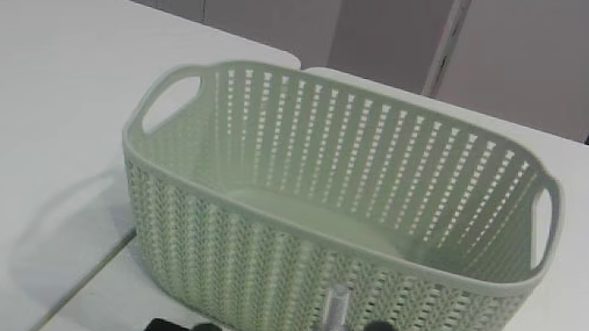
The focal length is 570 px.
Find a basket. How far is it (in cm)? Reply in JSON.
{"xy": [291, 182], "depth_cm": 40.7}
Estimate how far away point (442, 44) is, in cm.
137.5
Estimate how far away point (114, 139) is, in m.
0.44
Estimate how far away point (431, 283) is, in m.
0.23
